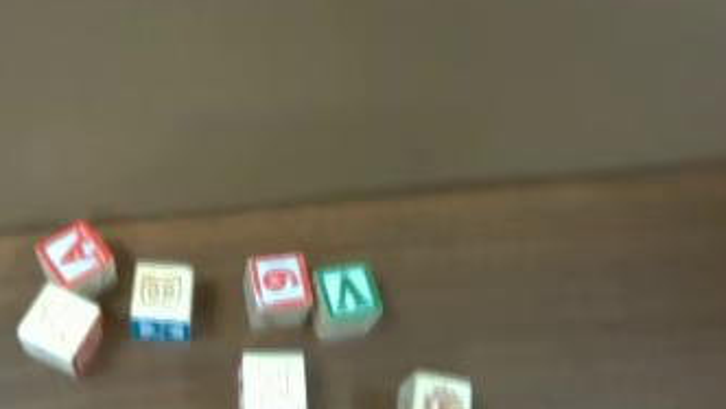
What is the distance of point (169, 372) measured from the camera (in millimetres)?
356

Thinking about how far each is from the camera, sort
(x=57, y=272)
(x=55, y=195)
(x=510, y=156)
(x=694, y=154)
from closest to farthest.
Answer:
(x=57, y=272), (x=55, y=195), (x=510, y=156), (x=694, y=154)

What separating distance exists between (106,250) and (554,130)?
26.6cm

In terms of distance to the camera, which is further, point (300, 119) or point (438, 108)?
point (438, 108)

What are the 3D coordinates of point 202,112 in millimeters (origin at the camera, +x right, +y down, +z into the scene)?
(-78, -44, 340)

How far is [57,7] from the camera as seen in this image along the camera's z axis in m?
0.263

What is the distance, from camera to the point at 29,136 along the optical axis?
31.9 cm

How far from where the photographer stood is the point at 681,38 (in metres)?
0.394

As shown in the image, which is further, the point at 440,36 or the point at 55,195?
the point at 55,195

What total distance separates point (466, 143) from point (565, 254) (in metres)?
0.095

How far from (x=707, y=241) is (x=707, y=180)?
5.1 cm

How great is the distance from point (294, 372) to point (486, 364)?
11.8 cm

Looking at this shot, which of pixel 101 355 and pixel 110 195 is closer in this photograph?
pixel 101 355

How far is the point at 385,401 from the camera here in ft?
1.236

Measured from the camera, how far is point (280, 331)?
15.06 inches

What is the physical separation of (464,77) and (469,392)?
0.518ft

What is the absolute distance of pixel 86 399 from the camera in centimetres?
33.9

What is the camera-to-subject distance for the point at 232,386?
1.184 feet

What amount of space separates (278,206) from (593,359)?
0.200m

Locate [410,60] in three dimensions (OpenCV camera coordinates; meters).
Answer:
(0.021, -0.068, 0.349)

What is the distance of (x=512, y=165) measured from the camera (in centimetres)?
46.1

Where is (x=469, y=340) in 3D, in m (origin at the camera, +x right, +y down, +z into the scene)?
(0.058, 0.077, 0.407)

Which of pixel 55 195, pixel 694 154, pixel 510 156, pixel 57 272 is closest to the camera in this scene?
pixel 57 272
